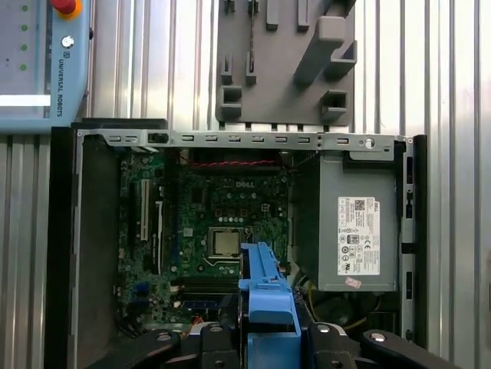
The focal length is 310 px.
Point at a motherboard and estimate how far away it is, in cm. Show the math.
Location: (188, 215)
Opposite edges: (119, 240), (287, 247)
Apparent span = √((287 − 119)² + (247 − 240)²) = 168 px
Physical span ≈ 24.2 cm
Distance = focal length × physical span ÷ apparent span = 310 × 24.2 ÷ 168 = 44.7 cm
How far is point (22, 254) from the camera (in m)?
0.451
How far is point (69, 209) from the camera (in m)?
0.284
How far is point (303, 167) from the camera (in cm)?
38.1
